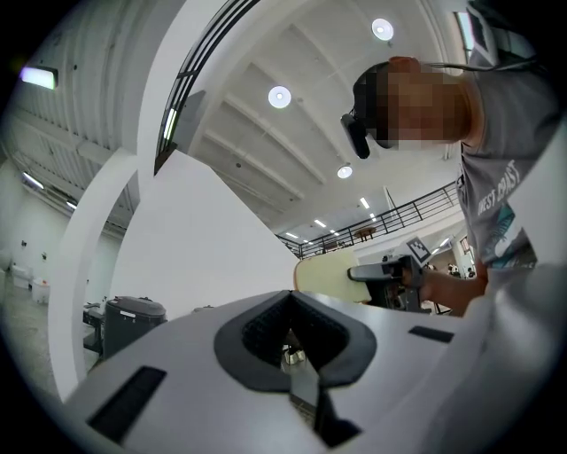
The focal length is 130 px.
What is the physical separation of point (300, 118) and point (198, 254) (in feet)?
15.911

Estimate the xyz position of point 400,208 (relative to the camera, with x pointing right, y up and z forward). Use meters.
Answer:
(4.666, 0.686, 4.376)

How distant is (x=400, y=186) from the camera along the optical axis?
4.765 m

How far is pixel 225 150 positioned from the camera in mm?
4489

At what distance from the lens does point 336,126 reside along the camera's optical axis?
3832mm

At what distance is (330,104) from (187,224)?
16.404 ft

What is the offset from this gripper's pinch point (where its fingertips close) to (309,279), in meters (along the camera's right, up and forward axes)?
(0.037, -0.045, 0.122)

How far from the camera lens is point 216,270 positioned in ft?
6.283

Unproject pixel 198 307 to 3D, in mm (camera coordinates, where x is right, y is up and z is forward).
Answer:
(-1210, -1139, 1511)

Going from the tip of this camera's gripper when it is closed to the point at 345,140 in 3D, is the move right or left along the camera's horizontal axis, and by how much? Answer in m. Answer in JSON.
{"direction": "right", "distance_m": 2.225}

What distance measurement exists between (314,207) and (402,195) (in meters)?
4.424

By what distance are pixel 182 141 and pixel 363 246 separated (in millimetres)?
6657

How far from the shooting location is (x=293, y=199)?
706.9 centimetres

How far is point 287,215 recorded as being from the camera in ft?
25.899

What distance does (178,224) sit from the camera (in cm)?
171.7

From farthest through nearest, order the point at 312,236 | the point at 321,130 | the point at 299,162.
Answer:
the point at 312,236 > the point at 299,162 > the point at 321,130

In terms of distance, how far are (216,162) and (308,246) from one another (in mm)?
5768

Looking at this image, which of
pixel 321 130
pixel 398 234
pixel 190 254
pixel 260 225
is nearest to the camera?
pixel 190 254

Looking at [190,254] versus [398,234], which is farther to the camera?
[398,234]

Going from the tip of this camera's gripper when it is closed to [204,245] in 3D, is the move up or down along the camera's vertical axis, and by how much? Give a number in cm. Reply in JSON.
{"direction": "down", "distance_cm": 25.0}

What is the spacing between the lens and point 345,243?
562.7 cm

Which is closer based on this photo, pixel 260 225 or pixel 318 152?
pixel 260 225

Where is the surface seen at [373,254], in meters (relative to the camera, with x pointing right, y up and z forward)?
(3.062, -1.005, 4.088)

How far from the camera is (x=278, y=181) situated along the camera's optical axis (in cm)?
588.9

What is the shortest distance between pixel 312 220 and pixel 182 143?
6814 mm

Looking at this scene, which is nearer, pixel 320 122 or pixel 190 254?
pixel 190 254

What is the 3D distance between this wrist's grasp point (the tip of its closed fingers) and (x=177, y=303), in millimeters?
2125
